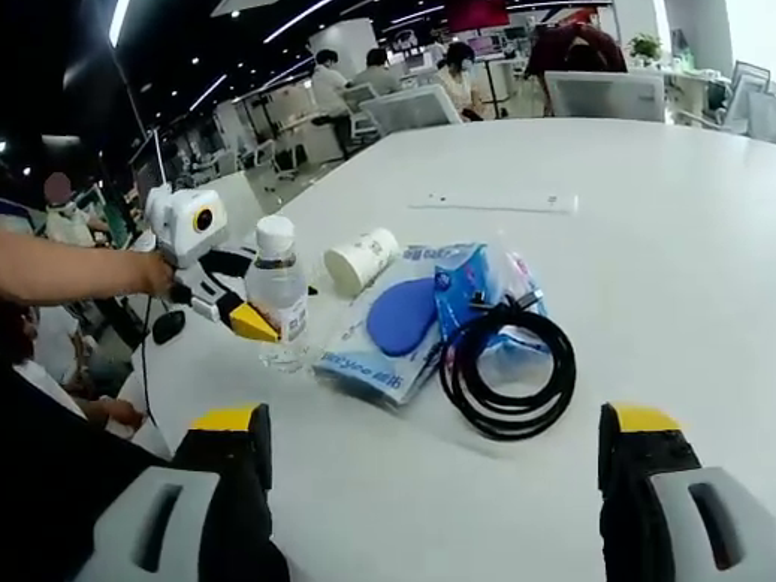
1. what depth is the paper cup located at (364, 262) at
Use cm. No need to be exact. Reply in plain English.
The paper cup located at (364, 262) sits 40 centimetres from the camera.
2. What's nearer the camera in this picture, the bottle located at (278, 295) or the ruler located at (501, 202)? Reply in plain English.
Checking the bottle located at (278, 295) against the ruler located at (501, 202), the one with less depth is the bottle.
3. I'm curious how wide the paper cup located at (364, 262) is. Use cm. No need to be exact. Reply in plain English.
The estimated width of the paper cup located at (364, 262) is 6 centimetres.
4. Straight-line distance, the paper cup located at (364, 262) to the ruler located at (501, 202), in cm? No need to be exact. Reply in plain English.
distance from the paper cup located at (364, 262) to the ruler located at (501, 202) is roughly 26 centimetres
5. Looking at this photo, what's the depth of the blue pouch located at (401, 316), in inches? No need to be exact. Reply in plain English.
The range from the camera to the blue pouch located at (401, 316) is 14 inches.
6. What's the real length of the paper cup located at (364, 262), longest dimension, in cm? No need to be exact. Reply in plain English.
The true length of the paper cup located at (364, 262), not its pixel size, is 10 centimetres.
